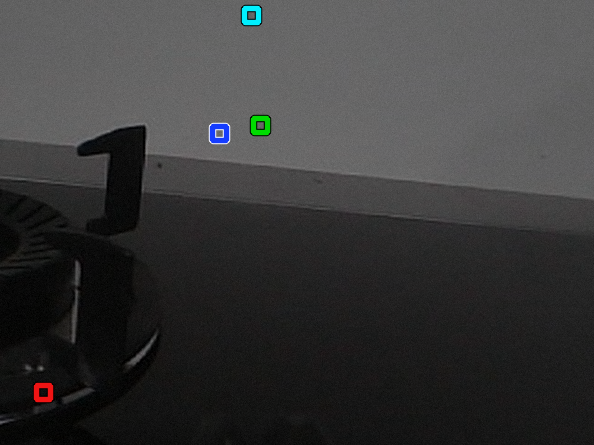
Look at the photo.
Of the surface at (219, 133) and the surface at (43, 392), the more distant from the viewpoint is the surface at (219, 133).
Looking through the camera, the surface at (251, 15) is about 22.4 in away.
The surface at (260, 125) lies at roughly 23.4 in from the camera.
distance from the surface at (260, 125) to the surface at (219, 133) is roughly 1.1 in
